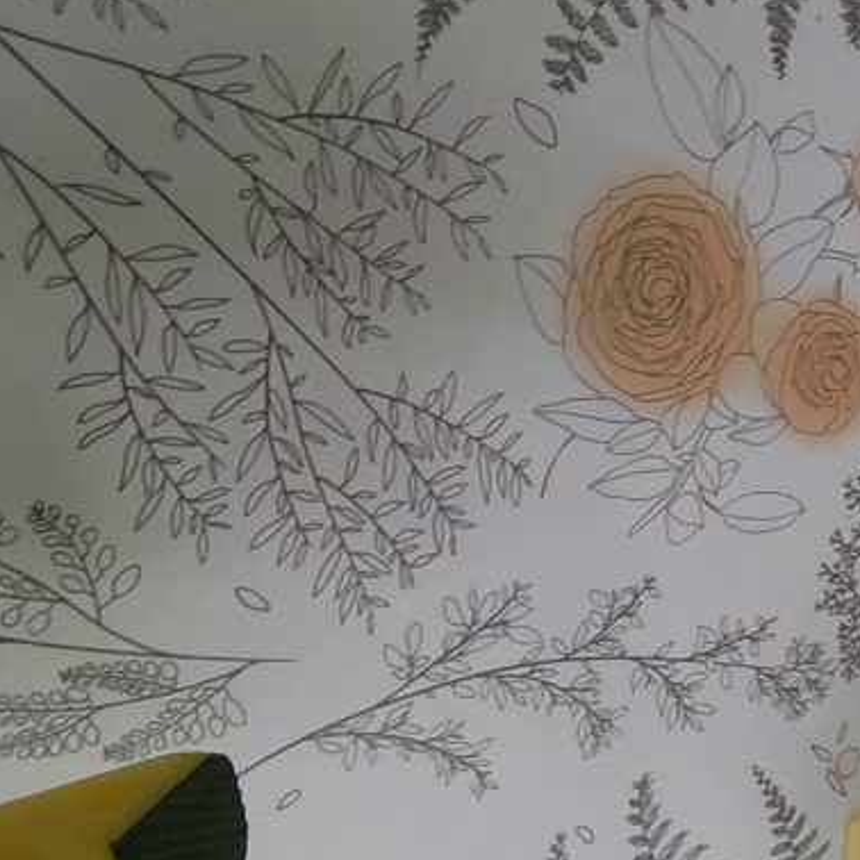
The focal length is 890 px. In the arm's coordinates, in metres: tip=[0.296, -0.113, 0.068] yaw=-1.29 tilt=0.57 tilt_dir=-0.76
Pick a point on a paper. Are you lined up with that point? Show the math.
Paper: at (553, 387)
Spot straight below the gripper: (394, 628)
Gap right in the picture ≈ 0.029 m
Gap up in the picture ≈ 0.036 m
Picture right, in the arm's axes = (cos(yaw), sin(yaw)) = (cos(-1.29), sin(-1.29)) = (0.277, -0.961)
Picture up, in the arm's axes = (-sin(yaw), cos(yaw)) = (0.961, 0.277)
Move = gap right × picture right + gap up × picture up = 0.029 × (0.277, -0.961) + 0.036 × (0.961, 0.277) = (0.043, -0.018) m
New position = tip + move = (0.296, -0.113) + (0.043, -0.018) = (0.339, -0.131) m
Length of the move = √(0.043² + (-0.018)²) = 0.047 m
Lined up (within 0.02 m)? 0.047 ≥ 0.02, so no
